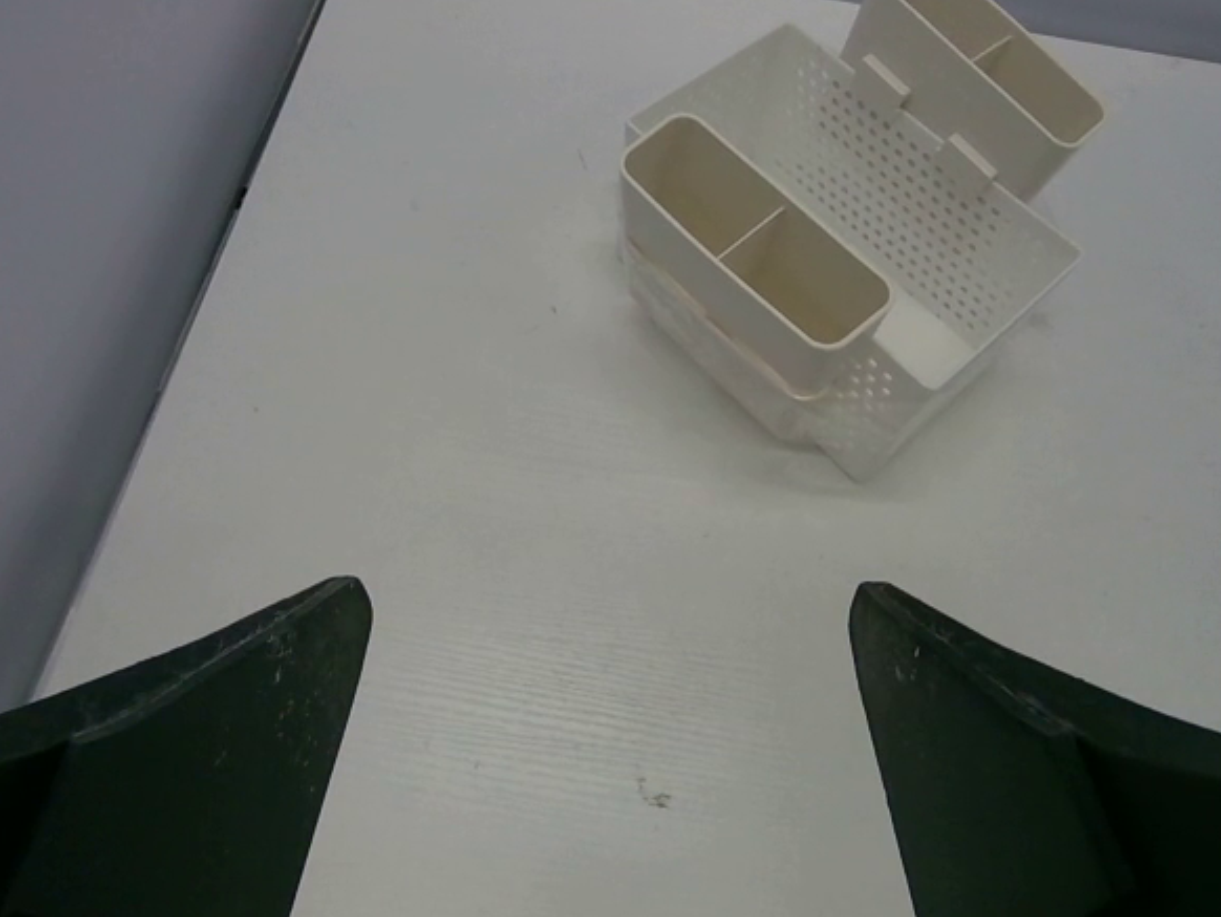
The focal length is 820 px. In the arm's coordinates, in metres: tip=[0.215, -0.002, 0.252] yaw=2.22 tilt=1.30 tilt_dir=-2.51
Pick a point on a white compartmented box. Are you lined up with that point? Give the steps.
White compartmented box: at (838, 246)
Where the gripper would land if lowered vertically: (588, 754)
Gap right in the picture ≈ 0.090 m
Gap up in the picture ≈ 0.179 m
Picture right, in the arm's axes = (cos(yaw), sin(yaw)) = (cos(2.22), sin(2.22)) = (-0.605, 0.797)
Picture up, in the arm's axes = (-sin(yaw), cos(yaw)) = (-0.797, -0.605)
Move = gap right × picture right + gap up × picture up = 0.090 × (-0.605, 0.797) + 0.179 × (-0.797, -0.605) = (-0.197, -0.037) m
New position = tip + move = (0.215, -0.002) + (-0.197, -0.037) = (0.018, -0.039) m
Distance to move = √((-0.197)² + (-0.037)²) = 0.200 m
Lined up (within 0.02 m)? 0.200 ≥ 0.02, so no
